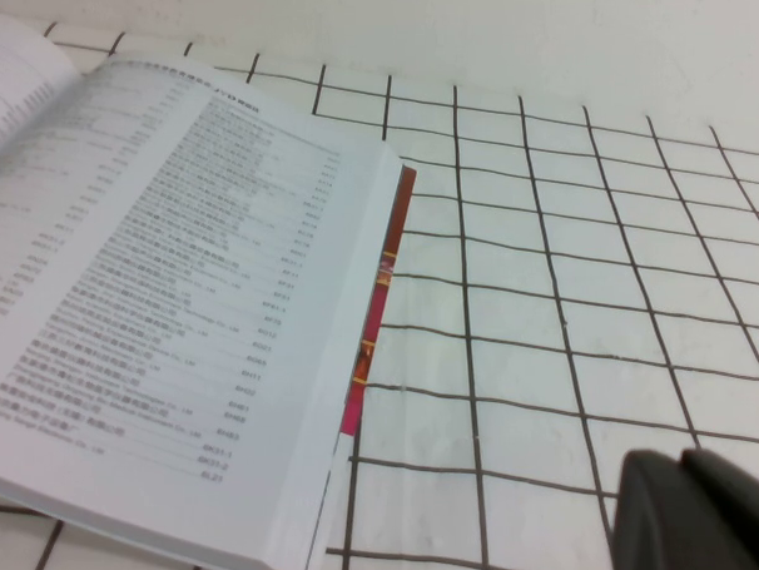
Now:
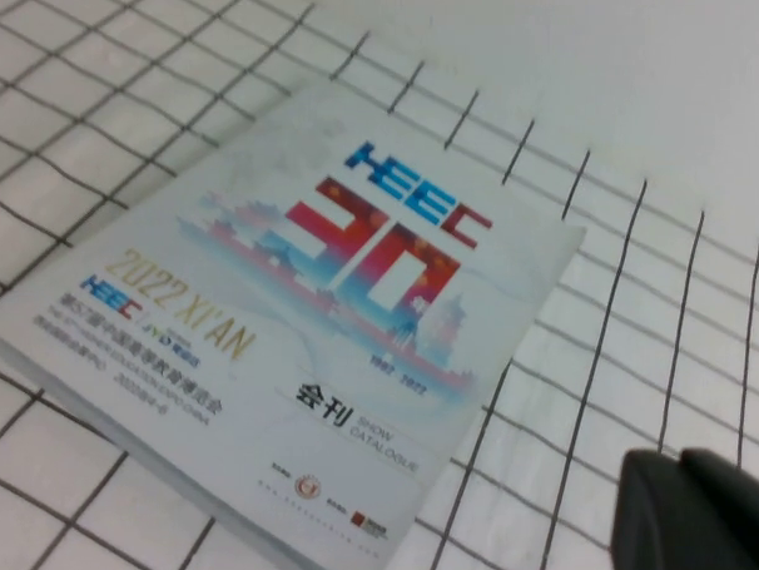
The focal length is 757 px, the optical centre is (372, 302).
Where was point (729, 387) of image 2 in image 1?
[605, 229]
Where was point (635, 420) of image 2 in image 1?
[522, 284]
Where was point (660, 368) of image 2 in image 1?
[531, 233]
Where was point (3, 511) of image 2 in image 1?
out of view
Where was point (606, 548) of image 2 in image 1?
[538, 409]
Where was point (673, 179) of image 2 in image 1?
[479, 72]
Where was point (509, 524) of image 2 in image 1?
[424, 421]
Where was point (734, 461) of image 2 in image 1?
[637, 290]
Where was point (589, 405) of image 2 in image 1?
[471, 285]
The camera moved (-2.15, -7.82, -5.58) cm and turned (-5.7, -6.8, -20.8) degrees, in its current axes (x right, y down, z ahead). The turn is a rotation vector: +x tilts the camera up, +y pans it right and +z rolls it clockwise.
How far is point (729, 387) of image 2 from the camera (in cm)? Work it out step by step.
Same point in image 1: (605, 229)
Lens distortion: small
With the camera's turn undone = (605, 229) rotated by (5.7, 6.8, 20.8) degrees = (734, 258)
Parallax in y = 258 - 387 = -129 px
Pixels from centre = 258 - 302 = -44 px
Depth = (focal length * move down - pixels from centre * move ahead) / parallax = (757 * (-7.82) - (-44) * (-5.58)) / (-129) = (-5919.74 - 245.52) / (-129) = -6165.26 / (-129) = 47.8 cm
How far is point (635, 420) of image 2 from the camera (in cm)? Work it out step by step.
Same point in image 1: (522, 284)
Lens distortion: small
With the camera's turn undone = (522, 284) rotated by (5.7, 6.8, 20.8) degrees = (627, 281)
Parallax in y = 281 - 420 = -139 px
Pixels from centre = 281 - 302 = -21 px
Depth = (focal length * move down - pixels from centre * move ahead) / parallax = (757 * (-7.82) - (-21) * (-5.58)) / (-139) = (-5919.74 - 117.18) / (-139) = -6036.92 / (-139) = 43.4 cm
